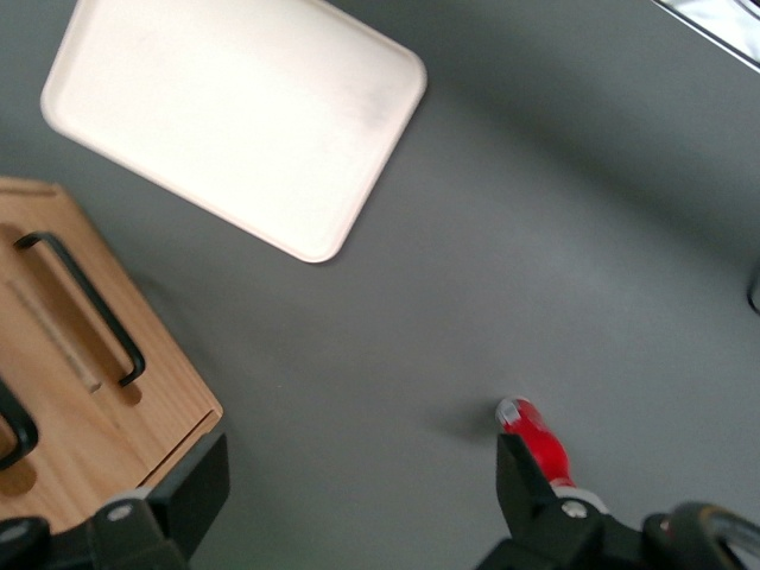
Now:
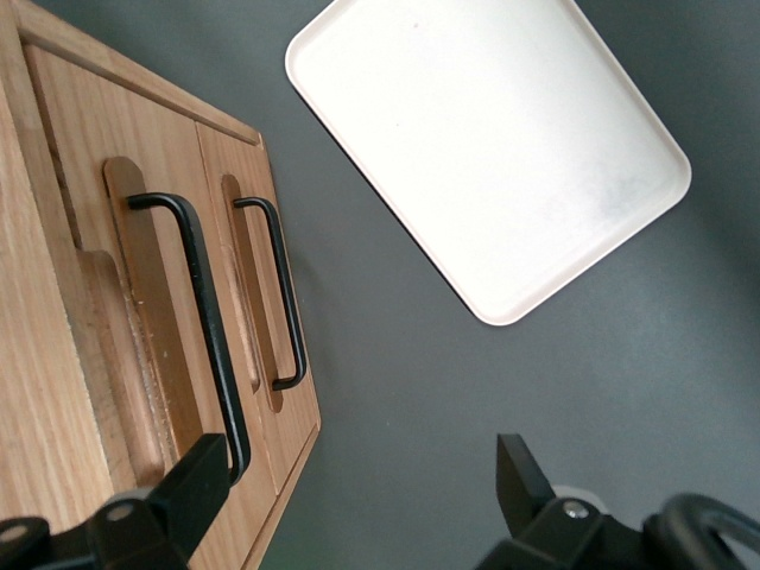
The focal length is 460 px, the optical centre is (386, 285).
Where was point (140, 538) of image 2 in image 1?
on the gripper
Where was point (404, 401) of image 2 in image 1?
[283, 360]
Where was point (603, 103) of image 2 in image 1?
[324, 37]
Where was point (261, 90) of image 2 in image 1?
[43, 148]
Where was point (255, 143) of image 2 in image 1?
[50, 193]
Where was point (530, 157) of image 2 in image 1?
[286, 108]
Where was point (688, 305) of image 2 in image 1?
[477, 174]
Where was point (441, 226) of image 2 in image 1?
[241, 197]
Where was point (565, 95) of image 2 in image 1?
[290, 44]
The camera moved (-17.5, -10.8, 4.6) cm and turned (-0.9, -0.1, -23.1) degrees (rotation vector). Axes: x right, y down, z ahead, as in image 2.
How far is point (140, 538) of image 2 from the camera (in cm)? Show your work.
Same point in image 1: it moves with the camera, so can't triangulate
Depth ≈ 8.7 cm
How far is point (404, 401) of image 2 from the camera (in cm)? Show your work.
Same point in image 1: (283, 360)
Lens distortion: small
With the camera's turn undone = (283, 360) rotated by (0.9, 0.1, 23.1) degrees = (264, 307)
Parallax in x = 264 − 404 = -140 px
Pixels from centre = 264 − 386 = -122 px
Depth = (focal length × move right − pixels from centre × move ahead) ÷ parallax = (460 × (-17.5) − (-122) × 4.6) ÷ (-140) = (-8050 − (-561.2)) ÷ (-140) = -7488.8 ÷ (-140) = 53.5 cm
